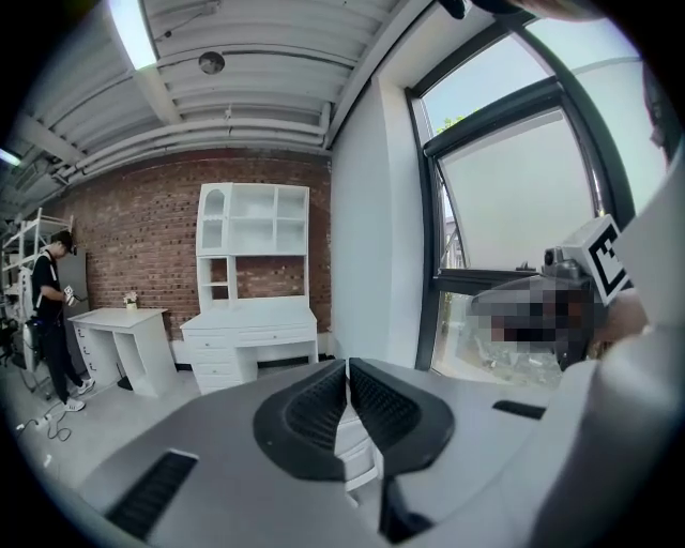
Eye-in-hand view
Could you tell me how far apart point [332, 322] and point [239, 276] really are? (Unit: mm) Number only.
1139
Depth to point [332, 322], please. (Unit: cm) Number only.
185.0
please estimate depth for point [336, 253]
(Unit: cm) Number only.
164.3
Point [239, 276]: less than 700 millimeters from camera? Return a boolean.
false
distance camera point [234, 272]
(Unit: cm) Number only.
137.4
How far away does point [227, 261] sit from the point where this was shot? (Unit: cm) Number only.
119.2
